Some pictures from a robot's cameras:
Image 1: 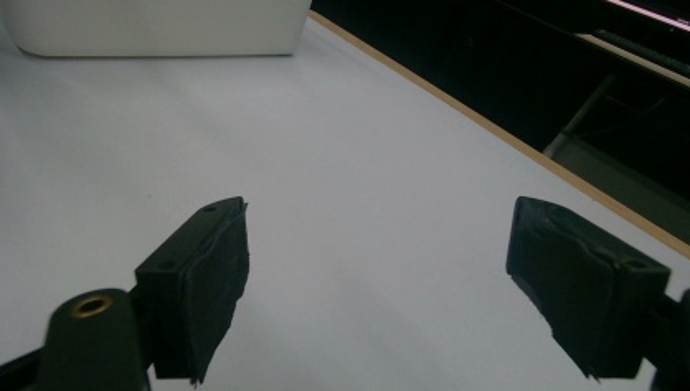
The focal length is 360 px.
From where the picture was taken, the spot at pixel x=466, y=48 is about 58.7 in away.
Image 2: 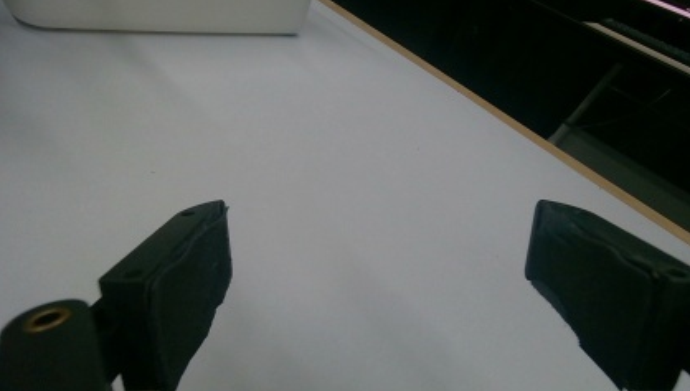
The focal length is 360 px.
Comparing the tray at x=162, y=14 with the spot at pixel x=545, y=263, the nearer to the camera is the spot at pixel x=545, y=263.
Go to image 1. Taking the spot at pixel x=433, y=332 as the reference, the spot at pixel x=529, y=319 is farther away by 1.2 in.
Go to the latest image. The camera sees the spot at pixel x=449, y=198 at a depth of 11.0 in.
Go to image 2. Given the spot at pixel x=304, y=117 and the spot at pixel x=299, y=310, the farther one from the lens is the spot at pixel x=304, y=117.
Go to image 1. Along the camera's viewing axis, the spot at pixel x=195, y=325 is 2.6 in out.
